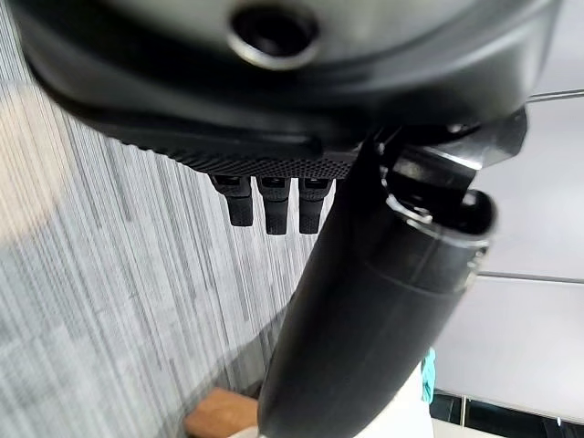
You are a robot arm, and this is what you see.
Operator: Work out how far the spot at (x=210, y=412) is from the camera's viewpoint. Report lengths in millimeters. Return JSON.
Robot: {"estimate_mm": 847}
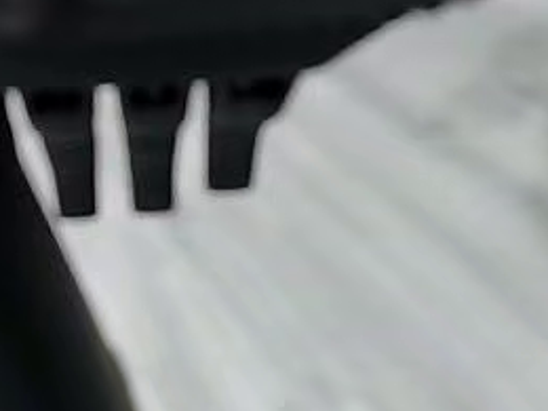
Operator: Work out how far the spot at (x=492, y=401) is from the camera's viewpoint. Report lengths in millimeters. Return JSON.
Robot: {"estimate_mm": 775}
